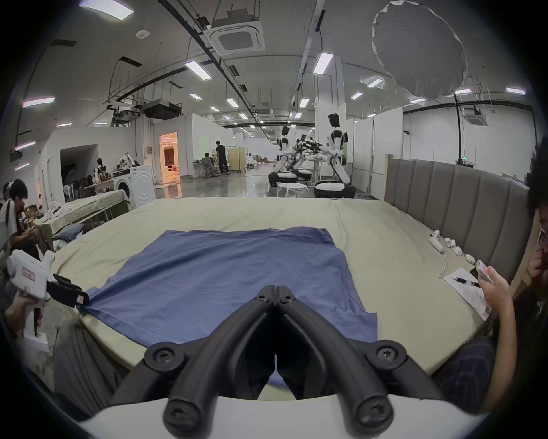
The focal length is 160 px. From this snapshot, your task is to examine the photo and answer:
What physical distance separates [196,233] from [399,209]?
1203mm

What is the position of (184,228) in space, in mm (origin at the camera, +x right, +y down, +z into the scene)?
(-390, 37, 638)

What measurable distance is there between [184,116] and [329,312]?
27.708ft

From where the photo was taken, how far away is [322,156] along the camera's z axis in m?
3.795

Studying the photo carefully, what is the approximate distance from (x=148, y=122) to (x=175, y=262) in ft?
29.051

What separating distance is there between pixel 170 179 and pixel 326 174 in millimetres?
6945

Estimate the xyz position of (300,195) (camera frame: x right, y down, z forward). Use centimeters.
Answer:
(27.7, -26.1, 168.1)

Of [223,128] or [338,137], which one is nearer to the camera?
[338,137]

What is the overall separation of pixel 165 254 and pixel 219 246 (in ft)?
0.603

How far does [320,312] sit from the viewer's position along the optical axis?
26.6 cm

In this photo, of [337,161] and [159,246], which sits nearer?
[159,246]

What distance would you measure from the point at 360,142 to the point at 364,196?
4.547 feet

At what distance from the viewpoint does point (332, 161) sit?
2.514 metres

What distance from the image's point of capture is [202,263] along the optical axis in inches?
16.43

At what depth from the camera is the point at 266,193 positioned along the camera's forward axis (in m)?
3.654

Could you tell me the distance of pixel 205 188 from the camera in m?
4.592

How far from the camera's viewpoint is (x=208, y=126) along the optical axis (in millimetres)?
7101

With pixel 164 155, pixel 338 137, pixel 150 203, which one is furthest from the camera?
pixel 164 155

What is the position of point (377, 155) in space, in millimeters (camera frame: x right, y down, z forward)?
(2099, -1301, 2717)

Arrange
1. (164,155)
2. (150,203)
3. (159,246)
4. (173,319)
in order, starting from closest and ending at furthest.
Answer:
(173,319) < (159,246) < (150,203) < (164,155)

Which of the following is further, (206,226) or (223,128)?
(223,128)

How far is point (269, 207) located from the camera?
0.921 m

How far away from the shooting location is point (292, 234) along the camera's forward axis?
0.548 m
